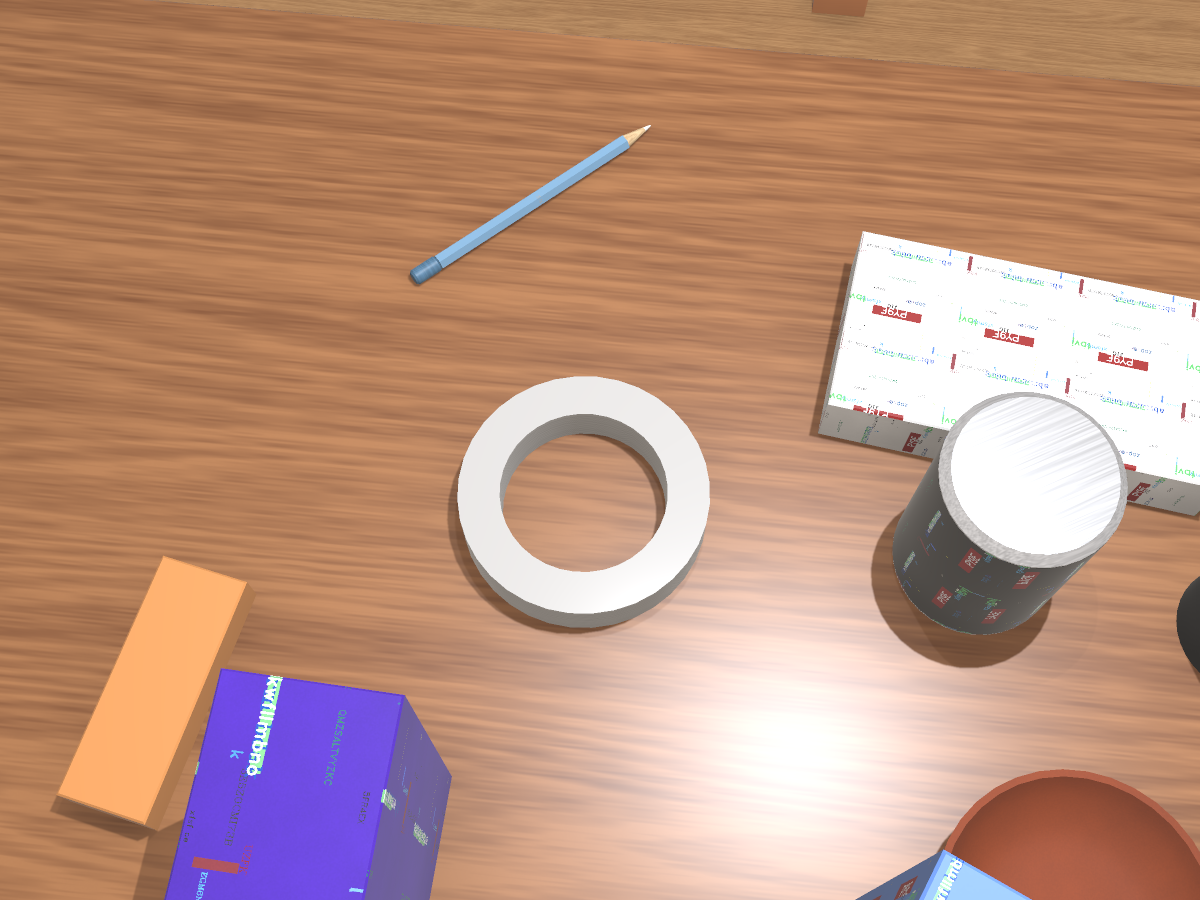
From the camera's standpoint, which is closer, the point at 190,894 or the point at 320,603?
the point at 190,894

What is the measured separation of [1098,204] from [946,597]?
0.244 meters

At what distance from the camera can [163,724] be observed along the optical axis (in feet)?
2.090

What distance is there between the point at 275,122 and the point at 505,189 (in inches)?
5.00

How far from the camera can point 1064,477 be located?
582mm

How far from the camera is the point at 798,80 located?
0.782 meters

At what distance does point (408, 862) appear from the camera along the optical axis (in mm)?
555

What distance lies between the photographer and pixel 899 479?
700 mm

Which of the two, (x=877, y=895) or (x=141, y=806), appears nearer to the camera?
(x=877, y=895)

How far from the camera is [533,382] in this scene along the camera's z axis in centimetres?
71.9

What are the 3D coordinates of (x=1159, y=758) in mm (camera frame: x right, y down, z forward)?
(244, 135, 651)

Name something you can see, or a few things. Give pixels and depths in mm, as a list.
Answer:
- pencil (524,207): 746 mm

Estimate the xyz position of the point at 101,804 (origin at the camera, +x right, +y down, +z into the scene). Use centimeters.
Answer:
(-20.9, 14.9, 62.5)

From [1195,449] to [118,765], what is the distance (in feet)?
1.607

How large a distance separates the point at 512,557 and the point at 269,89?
0.298 m

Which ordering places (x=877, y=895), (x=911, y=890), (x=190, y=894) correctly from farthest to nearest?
1. (x=190, y=894)
2. (x=877, y=895)
3. (x=911, y=890)

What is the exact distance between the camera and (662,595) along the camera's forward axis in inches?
26.37

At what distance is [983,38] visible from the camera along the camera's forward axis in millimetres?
1909
